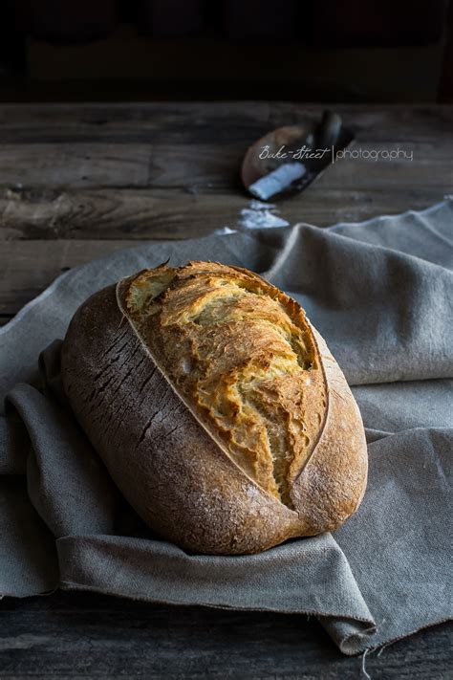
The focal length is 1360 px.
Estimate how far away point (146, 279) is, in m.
0.989
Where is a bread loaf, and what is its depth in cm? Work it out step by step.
Pixel: (214, 408)
Endpoints: (97, 294), (337, 526)
Size in pixels = sqrt((337 - 97)^2 + (526 - 294)^2) = 334 px
Actual size: about 22.0 cm
Distance from the camera = focal length * actual size / size in pixels = 1360 * 22.0 / 334 = 89.6 cm
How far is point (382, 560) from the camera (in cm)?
90.2
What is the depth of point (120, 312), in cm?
95.9
